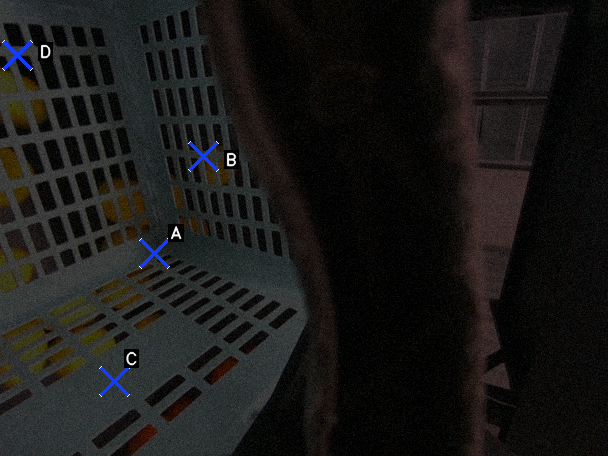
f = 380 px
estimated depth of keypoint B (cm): 29
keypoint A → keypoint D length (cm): 17
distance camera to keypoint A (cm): 33
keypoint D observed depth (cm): 24
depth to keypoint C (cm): 22
